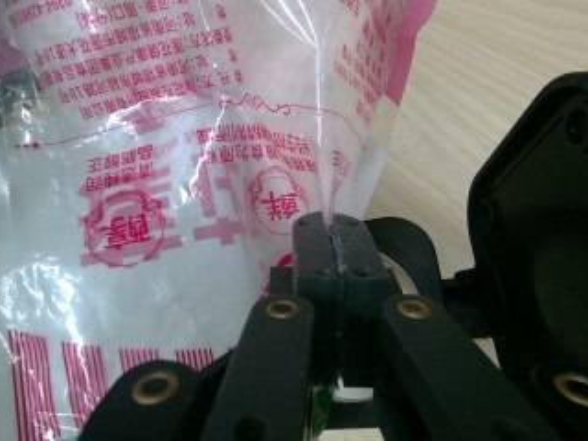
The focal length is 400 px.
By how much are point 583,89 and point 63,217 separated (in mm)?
165

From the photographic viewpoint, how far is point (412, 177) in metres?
0.238

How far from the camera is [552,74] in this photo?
23.2cm

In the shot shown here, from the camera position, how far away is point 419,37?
266 millimetres

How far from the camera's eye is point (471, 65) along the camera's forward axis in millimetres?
249

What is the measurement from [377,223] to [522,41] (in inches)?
7.28

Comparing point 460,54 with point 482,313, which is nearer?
point 482,313

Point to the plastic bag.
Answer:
(180,155)

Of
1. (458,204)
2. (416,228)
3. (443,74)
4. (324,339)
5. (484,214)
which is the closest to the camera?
(324,339)

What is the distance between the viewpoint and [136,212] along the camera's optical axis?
152 millimetres

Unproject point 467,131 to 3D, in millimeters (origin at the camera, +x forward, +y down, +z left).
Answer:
(237, -53, -103)

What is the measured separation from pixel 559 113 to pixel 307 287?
0.063 m

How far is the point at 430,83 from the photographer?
0.832 feet

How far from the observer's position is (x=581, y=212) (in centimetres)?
7.9

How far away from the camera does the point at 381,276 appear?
82 millimetres

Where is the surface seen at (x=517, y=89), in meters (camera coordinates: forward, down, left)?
(0.235, -0.078, -0.132)

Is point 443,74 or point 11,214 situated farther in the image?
point 443,74

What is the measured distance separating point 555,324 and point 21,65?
206mm
